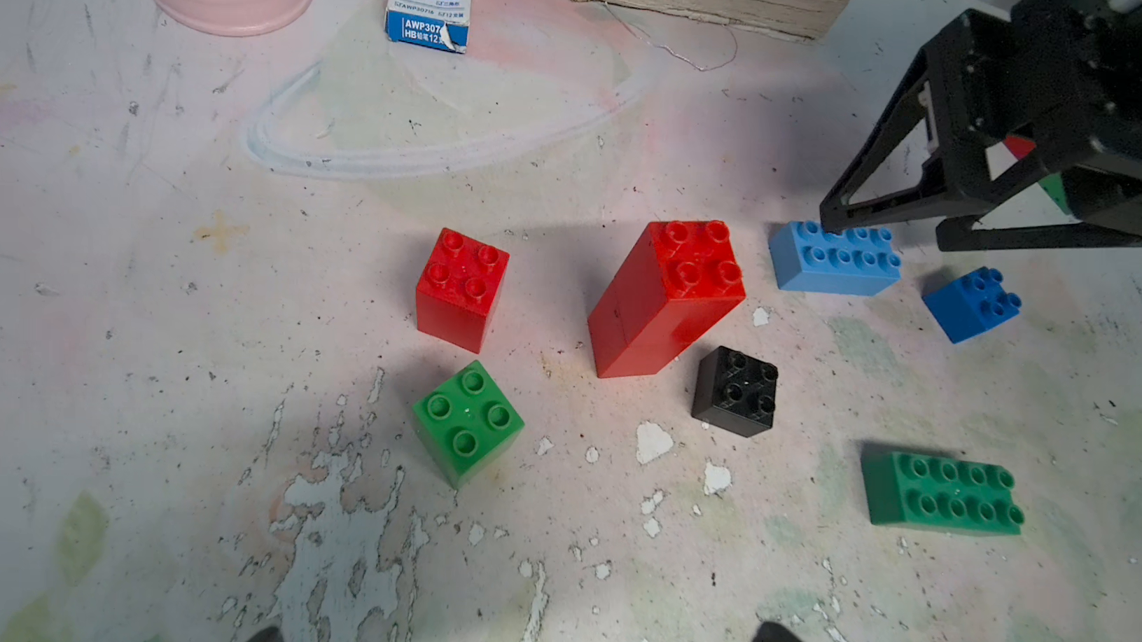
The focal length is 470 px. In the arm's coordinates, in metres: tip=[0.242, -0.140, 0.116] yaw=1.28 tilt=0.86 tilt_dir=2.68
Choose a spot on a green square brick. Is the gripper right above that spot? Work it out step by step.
Green square brick: at (465, 424)
Going straight down, the gripper lands at: (467, 595)
Error right in the image ~ -0.006 m
Error up in the image ~ 0.059 m
Image right, in the arm's axes = (cos(yaw), sin(yaw)) = (cos(1.28), sin(1.28)) = (0.287, 0.958)
Image up, in the arm's axes = (-sin(yaw), cos(yaw)) = (-0.958, 0.287)
Move = error right * image right + error up * image up = -0.006 * (0.287, 0.958) + 0.059 * (-0.958, 0.287) = (-0.058, 0.011) m
Goal = tip + move = (0.242, -0.140) + (-0.058, 0.011) = (0.184, -0.129) m
Length of the move = sqrt((-0.058)**2 + 0.011**2) = 0.059 m
Lined up (within 0.02 m)? 0.059 >= 0.02, so no
